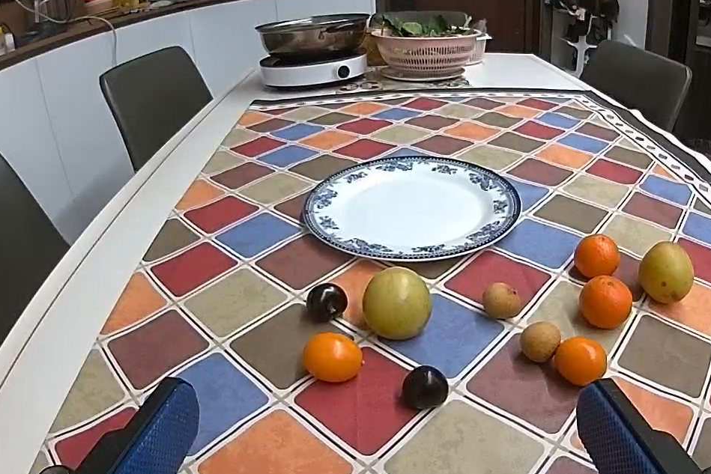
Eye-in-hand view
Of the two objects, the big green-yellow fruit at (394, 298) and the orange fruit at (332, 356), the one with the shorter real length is the orange fruit.
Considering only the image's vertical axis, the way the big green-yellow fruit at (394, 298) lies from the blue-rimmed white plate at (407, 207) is down.
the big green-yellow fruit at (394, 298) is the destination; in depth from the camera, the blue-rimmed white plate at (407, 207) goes closer
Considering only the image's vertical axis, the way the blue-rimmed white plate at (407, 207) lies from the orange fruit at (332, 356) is up.
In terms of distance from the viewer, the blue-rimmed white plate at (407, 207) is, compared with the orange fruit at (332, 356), farther.
